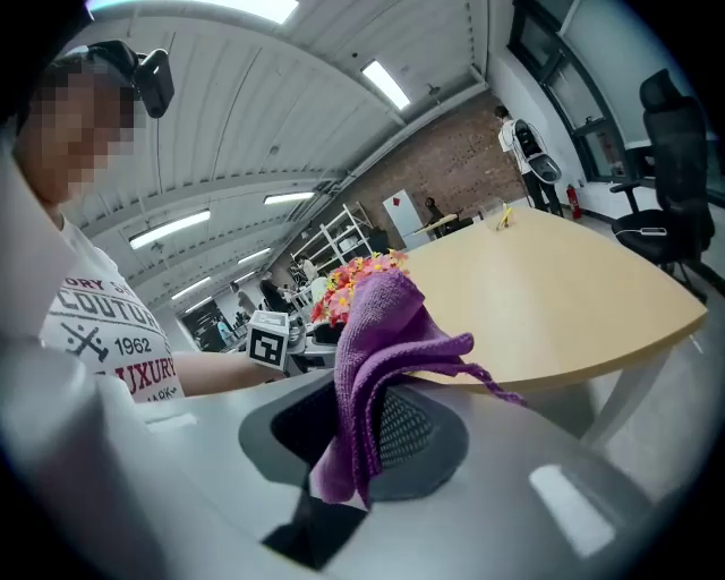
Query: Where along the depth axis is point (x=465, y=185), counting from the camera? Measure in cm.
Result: ~294.0 cm
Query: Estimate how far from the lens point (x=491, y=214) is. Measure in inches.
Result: ~21.6 in
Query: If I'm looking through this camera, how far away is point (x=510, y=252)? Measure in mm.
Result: ~382 mm
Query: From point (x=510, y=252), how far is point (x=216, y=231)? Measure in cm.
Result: ~480.6 cm
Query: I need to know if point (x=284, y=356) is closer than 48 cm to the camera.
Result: yes
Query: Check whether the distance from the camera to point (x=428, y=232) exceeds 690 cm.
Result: no
